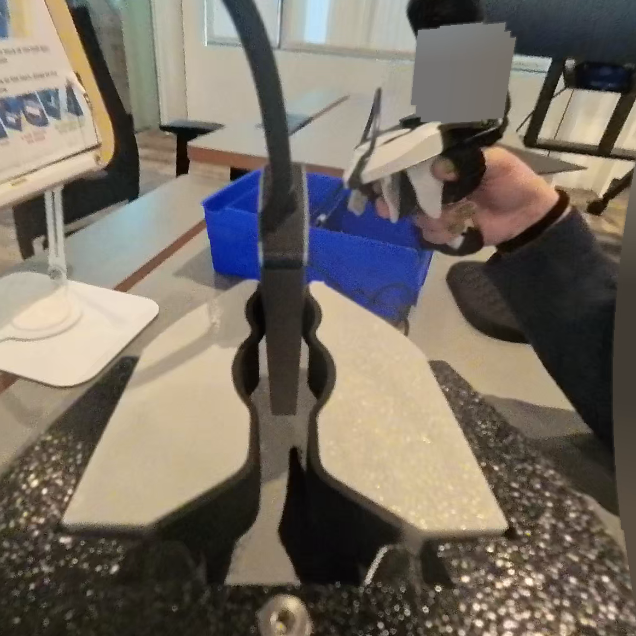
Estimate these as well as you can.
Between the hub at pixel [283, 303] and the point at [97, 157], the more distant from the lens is the point at [97, 157].
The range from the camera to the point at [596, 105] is three hundred forty-six centimetres.
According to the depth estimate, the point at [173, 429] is eight centimetres from the camera.
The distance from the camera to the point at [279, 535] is thirty-two centimetres.
